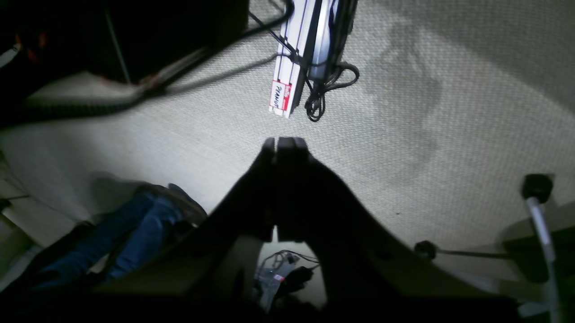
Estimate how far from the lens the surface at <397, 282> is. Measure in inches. 2.0 in
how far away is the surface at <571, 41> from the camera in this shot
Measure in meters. 0.377 m
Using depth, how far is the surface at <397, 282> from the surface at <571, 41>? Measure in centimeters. 57.8 cm
